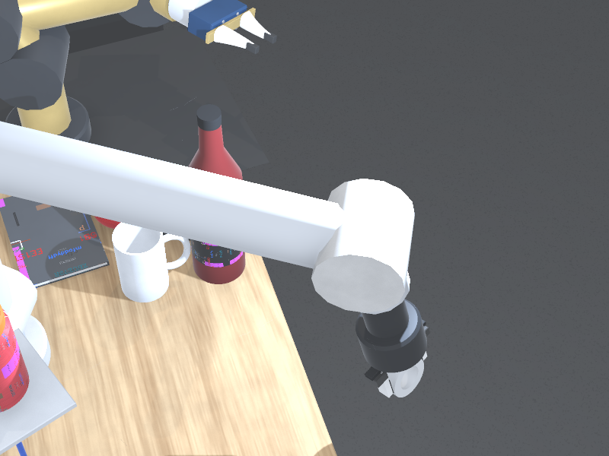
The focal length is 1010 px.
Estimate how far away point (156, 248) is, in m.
1.35
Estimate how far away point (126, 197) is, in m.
1.00
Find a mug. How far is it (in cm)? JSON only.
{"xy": [147, 267], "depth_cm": 136.3}
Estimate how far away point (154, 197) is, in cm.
100.4
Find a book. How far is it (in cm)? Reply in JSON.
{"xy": [51, 241], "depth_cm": 147.6}
